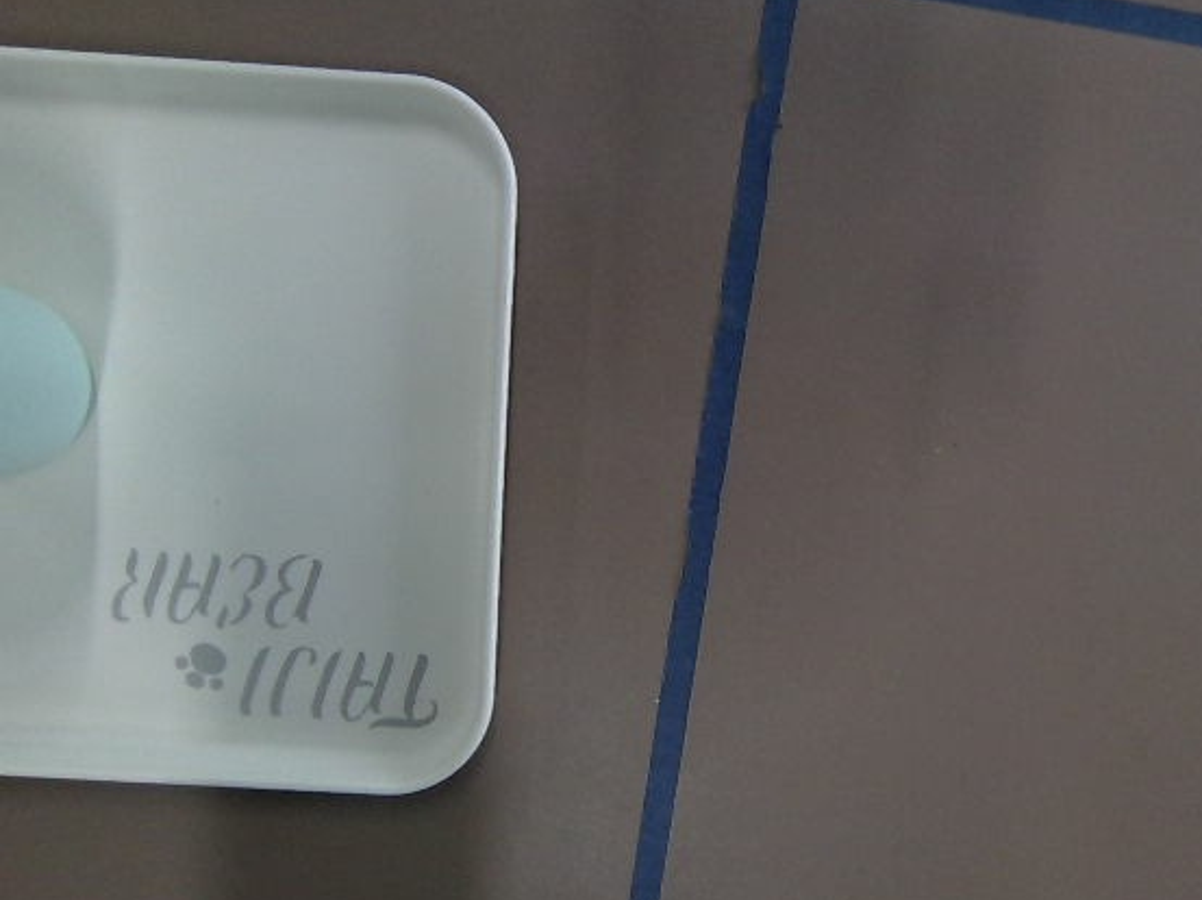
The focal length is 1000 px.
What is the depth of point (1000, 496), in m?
0.336
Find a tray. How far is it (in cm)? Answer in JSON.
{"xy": [283, 303], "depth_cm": 31.9}
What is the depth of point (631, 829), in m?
0.341
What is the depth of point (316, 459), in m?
0.323
